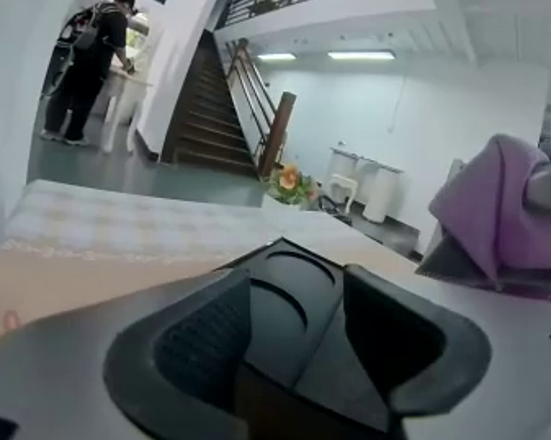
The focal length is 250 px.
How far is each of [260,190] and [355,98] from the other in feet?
7.117

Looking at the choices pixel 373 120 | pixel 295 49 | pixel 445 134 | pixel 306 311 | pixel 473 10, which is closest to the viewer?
pixel 306 311

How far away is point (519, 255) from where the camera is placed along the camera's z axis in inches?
4.43

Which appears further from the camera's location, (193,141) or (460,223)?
(193,141)

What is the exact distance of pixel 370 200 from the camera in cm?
317.8

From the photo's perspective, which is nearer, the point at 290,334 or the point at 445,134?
the point at 290,334

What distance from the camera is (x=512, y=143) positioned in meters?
0.112

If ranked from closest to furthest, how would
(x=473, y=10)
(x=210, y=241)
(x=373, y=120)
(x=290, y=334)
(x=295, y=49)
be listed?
(x=290, y=334), (x=210, y=241), (x=473, y=10), (x=373, y=120), (x=295, y=49)

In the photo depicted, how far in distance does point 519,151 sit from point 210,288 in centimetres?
18.3

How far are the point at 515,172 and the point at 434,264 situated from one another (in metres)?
0.077

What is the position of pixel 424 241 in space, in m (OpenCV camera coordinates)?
(1.895, 0.358, 2.955)

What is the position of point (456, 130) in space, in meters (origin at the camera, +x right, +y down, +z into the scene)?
(2.274, -1.003, 2.470)

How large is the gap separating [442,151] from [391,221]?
1.173 m

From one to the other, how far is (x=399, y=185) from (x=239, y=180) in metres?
2.124

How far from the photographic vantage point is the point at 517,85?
6.016 feet

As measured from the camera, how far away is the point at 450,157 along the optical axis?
2583 mm

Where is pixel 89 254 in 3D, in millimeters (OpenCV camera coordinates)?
(-235, 55, 288)

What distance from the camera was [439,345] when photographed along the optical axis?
0.055 metres

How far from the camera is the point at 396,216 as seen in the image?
3198 millimetres

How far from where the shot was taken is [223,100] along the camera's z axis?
364.7cm

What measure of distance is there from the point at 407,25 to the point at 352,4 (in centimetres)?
75.6

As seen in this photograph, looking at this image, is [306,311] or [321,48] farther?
[321,48]

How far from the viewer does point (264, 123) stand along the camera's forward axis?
3595 millimetres
